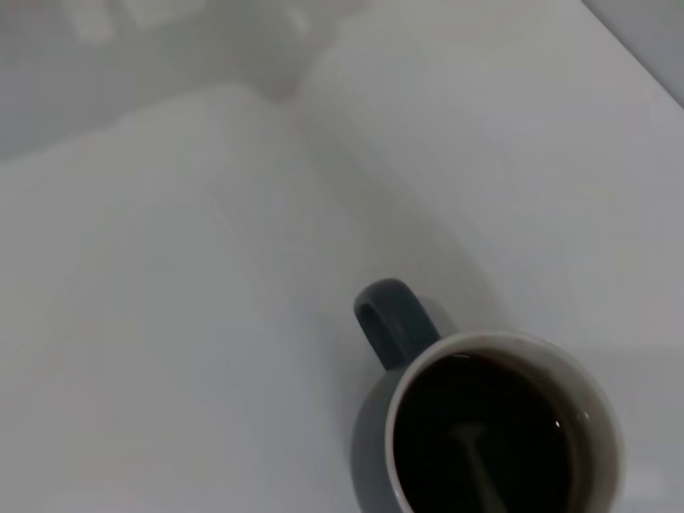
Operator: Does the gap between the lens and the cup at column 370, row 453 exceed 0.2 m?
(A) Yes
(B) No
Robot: A
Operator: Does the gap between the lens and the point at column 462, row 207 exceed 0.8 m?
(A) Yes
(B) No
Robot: B
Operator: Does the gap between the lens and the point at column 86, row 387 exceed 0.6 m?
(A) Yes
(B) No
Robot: B
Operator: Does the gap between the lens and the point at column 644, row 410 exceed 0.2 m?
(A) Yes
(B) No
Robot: A
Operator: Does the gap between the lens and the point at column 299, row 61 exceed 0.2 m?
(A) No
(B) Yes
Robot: B
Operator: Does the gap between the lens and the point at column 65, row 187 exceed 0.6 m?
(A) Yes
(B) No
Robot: B
